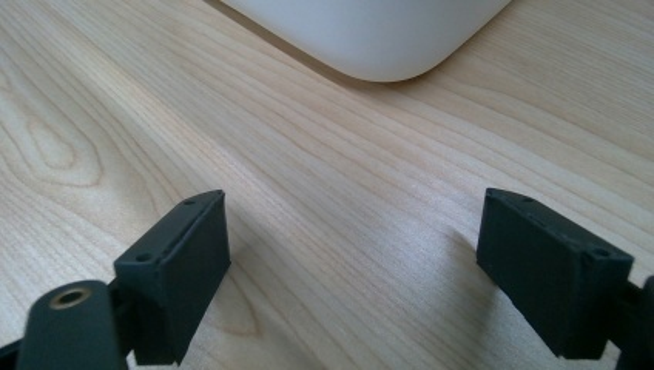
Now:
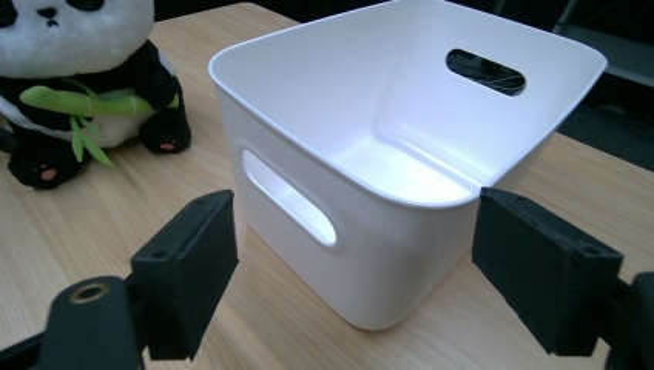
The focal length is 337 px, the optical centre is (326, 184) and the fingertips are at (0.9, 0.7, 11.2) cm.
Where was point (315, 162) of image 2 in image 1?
out of view
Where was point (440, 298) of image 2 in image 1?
[495, 41]
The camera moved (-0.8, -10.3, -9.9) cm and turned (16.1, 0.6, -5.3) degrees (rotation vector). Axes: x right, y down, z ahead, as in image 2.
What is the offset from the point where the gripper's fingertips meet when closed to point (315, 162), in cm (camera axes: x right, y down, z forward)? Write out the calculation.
Same point in image 1: out of view, so can't triangulate
Depth ≈ 16.2 cm
Right of the camera = (x - centre x) * depth / focal length = (315 - 326) * 16.2 / 337 = -0.5 cm
Down from the camera = (y - centre y) * depth / focal length = (162 - 184) * 16.2 / 337 = -1.1 cm
Offset = (right, down, depth) - fingertips = (-0.5, -1.1, 16.2) - (0.9, 0.7, 11.2) = (-1.4, -1.8, 5.0) cm
Would closing now pinch that exact spot? no
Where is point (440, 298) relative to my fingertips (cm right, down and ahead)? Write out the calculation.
Same point in image 1: (495, 41)
Lens distortion: small
With the camera's turn undone = (495, 41) rotated by (-16.1, -0.6, 5.3) degrees = (487, 158)
Disparity in y = 158 - 298 = -140 px
Pixels from centre = 158 - 184 = -26 px
Depth = (focal length * move down - pixels from centre * move ahead) / disparity = (337 * (-10.3) - (-26) * (-9.9)) / (-140) = (-3471.1 - 257.4) / (-140) = -3728.5 / (-140) = 26.6 cm
Right of the camera = (x - centre x) * depth / focal length = (440 - 326) * 26.6 / 337 = 9.0 cm
Down from the camera = (y - centre y) * depth / focal length = (298 - 184) * 26.6 / 337 = 9.0 cm
Offset = (right, down, depth) - fingertips = (9.0, 9.0, 26.6) - (0.9, 0.7, 11.2) = (8.1, 8.3, 15.4) cm
Would closing now pinch that exact spot? no
